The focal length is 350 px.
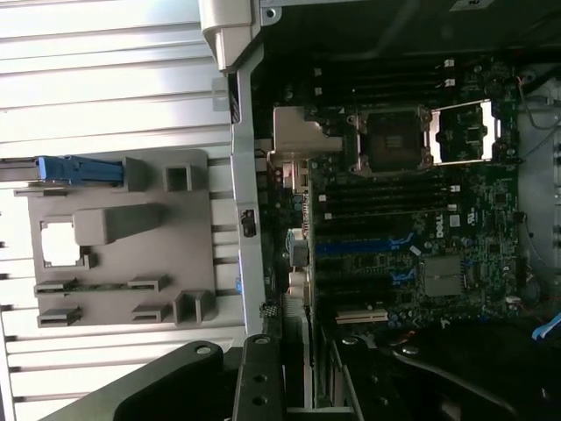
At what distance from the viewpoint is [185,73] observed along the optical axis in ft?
1.330

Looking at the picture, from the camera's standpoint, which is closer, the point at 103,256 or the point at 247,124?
the point at 247,124

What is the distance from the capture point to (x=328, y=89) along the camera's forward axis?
14.97 inches

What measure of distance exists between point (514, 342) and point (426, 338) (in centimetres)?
8.6

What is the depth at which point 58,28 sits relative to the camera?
404 mm

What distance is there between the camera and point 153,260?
1.371ft

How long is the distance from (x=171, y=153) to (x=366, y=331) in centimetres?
31.3

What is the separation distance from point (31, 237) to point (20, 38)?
0.781 ft

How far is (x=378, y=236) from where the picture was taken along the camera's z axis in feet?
1.308

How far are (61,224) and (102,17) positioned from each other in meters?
0.249

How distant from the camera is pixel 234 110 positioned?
0.257 m

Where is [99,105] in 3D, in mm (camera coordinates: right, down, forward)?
(-216, -131, 410)

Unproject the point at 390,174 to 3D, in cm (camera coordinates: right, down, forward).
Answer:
(12.6, -4.5, 39.2)

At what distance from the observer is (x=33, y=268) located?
1.398 feet

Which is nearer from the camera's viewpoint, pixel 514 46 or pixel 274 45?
pixel 274 45

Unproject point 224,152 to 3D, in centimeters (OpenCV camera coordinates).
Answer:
(-6.5, -7.5, 41.3)

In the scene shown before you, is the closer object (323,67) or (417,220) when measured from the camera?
(323,67)

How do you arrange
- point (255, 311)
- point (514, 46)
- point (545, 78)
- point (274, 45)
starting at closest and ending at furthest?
point (255, 311)
point (274, 45)
point (514, 46)
point (545, 78)

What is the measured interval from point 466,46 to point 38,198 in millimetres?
518

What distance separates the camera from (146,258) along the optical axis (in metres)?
0.418

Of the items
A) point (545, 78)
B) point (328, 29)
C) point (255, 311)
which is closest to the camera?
point (255, 311)

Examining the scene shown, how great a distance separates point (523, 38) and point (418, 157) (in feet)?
0.503

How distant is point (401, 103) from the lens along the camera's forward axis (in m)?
0.386
